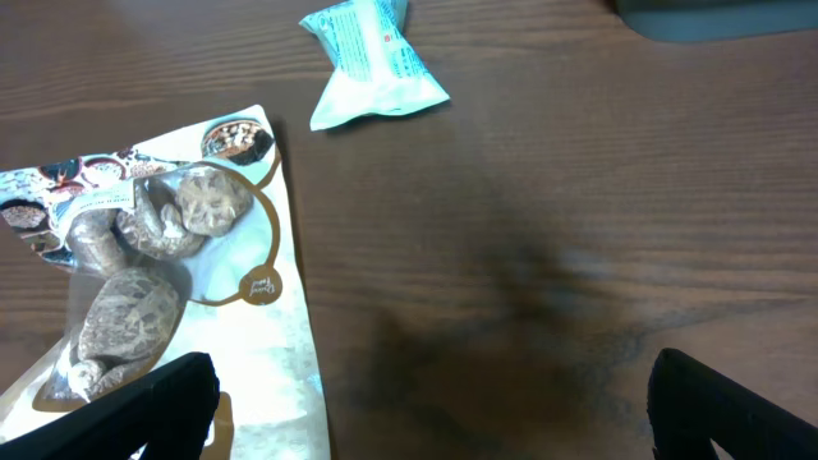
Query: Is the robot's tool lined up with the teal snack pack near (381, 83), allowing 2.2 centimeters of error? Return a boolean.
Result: False
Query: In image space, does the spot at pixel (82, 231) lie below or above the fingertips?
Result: Above
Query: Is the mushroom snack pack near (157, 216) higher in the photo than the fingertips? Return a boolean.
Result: True
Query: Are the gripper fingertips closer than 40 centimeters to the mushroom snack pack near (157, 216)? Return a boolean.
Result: True
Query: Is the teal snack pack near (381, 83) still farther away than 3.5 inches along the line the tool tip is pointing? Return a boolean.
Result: True
